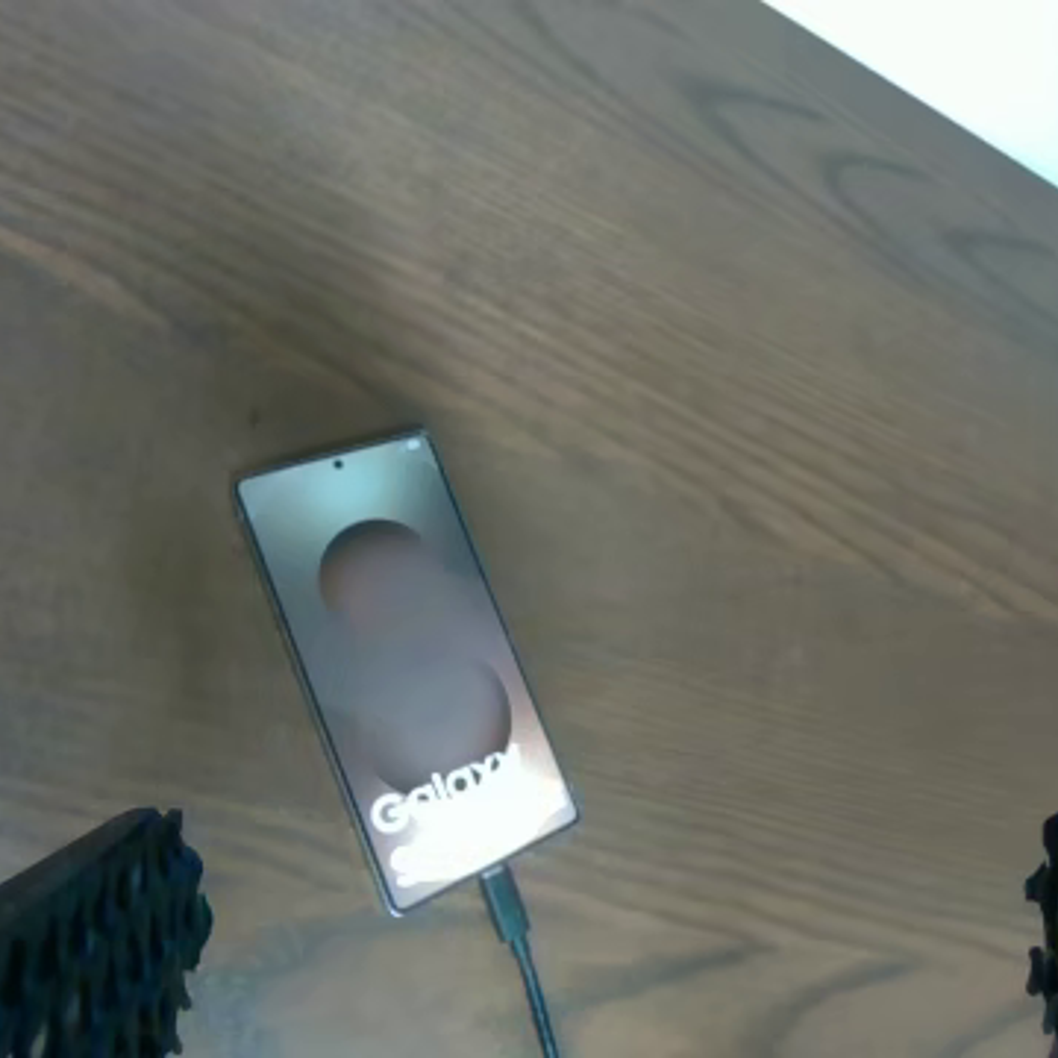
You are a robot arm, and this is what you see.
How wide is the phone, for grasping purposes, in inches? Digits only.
2.9
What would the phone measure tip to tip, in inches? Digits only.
6.3
